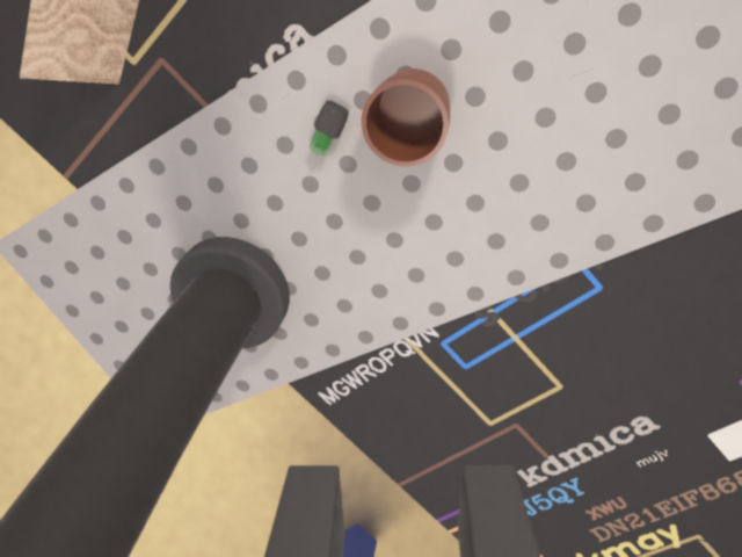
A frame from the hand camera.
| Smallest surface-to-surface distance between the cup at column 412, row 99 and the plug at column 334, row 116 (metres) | 0.017 |
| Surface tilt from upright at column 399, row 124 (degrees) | 90 |
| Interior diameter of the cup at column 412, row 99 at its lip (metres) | 0.045 |
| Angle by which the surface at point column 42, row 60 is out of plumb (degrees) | 33 |
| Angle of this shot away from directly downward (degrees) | 32 |
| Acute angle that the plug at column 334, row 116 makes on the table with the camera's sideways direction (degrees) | 64 |
